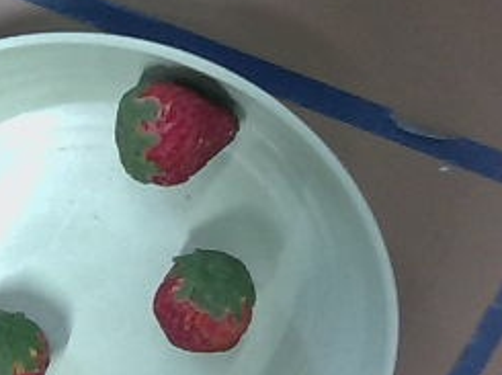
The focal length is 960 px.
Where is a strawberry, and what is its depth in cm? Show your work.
Position in the image: (205, 298)
Endpoints: (154, 301), (255, 301)
Apparent span = 255 − 154 = 101 px
Physical span ≈ 3.1 cm
Distance from the camera = focal length × physical span / apparent span = 960 × 3.1 / 101 = 29.5 cm
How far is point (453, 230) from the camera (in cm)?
31.1
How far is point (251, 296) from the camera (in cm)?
30.0
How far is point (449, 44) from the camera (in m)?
0.289
